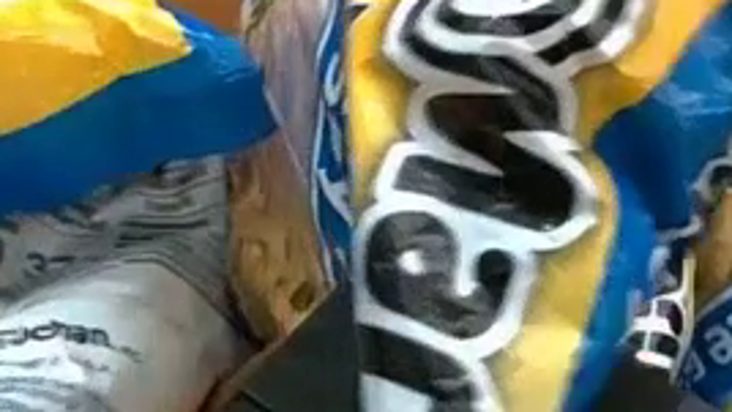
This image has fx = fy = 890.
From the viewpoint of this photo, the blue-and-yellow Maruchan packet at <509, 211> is 7 cm away.
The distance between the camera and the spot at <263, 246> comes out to 12 cm.
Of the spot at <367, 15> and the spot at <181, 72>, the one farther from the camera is the spot at <181, 72>.
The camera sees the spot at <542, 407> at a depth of 7 cm.
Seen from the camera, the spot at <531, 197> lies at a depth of 7 cm.
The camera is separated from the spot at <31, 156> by 11 cm.
